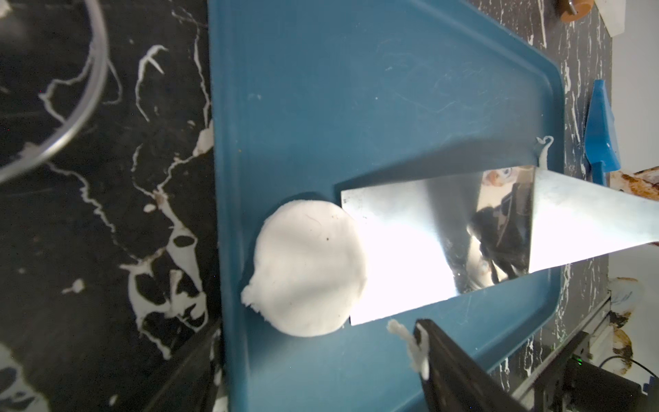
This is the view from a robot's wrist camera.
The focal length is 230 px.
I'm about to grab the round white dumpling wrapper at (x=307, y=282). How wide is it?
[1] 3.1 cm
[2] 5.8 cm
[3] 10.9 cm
[2] 5.8 cm
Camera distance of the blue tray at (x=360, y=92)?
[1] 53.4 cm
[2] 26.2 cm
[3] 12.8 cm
[3] 12.8 cm
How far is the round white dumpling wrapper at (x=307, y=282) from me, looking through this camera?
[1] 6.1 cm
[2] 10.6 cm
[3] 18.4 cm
[2] 10.6 cm
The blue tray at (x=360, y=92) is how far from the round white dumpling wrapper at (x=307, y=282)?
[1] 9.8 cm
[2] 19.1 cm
[1] 9.8 cm
